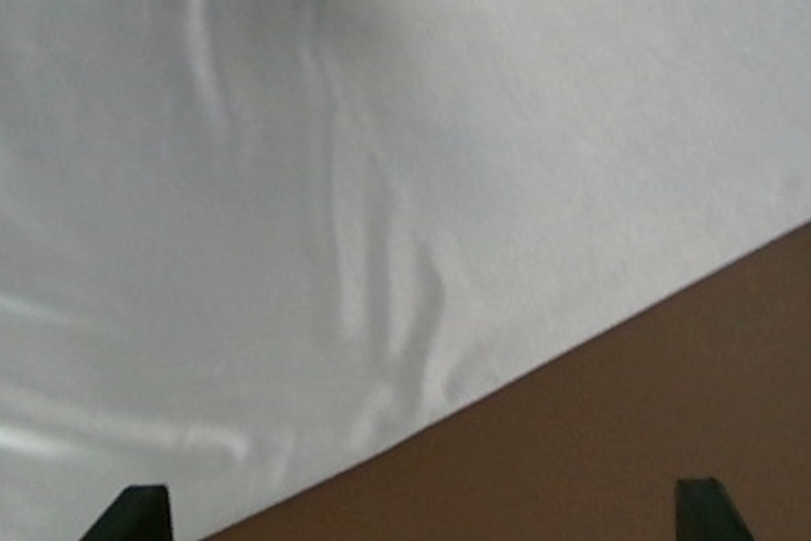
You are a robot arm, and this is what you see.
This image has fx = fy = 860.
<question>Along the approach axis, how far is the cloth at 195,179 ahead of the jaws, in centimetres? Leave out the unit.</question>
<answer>34.9</answer>
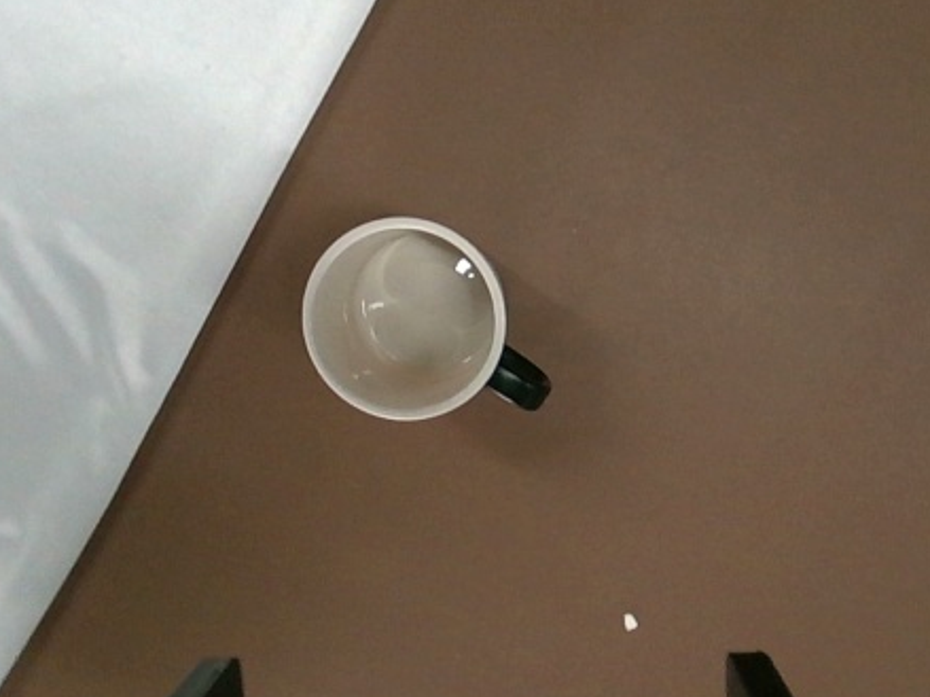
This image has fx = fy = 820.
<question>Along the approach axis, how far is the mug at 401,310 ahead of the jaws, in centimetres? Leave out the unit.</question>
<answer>30.9</answer>
